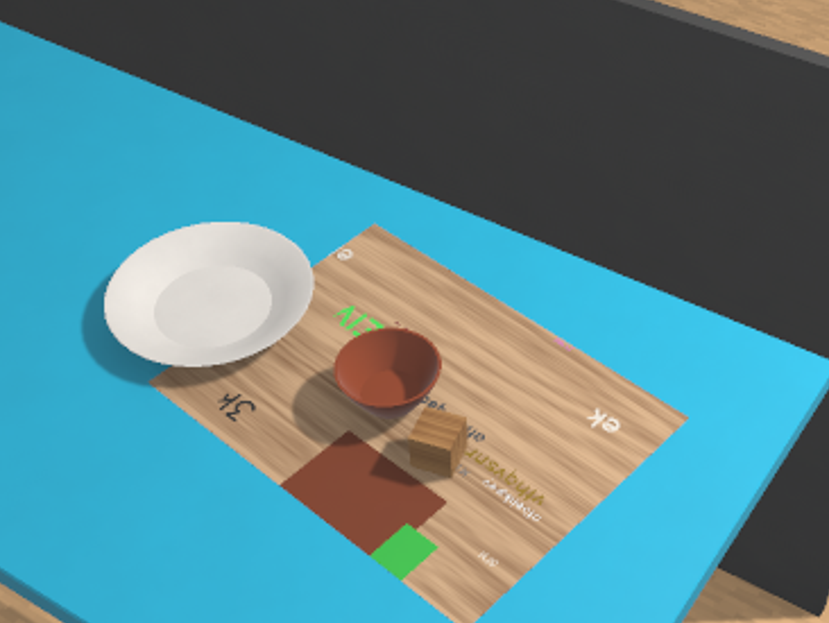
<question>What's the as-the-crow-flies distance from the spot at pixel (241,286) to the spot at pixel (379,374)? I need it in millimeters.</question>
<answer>188 mm</answer>
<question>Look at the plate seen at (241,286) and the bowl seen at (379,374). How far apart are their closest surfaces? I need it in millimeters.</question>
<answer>69 mm</answer>
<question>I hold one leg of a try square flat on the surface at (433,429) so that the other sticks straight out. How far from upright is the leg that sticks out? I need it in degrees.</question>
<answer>0 degrees</answer>
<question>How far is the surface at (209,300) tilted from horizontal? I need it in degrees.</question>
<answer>0 degrees</answer>
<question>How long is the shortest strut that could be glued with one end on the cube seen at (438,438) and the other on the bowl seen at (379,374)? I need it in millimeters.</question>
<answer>9 mm</answer>
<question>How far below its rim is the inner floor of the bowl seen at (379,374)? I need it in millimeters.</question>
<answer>35 mm</answer>
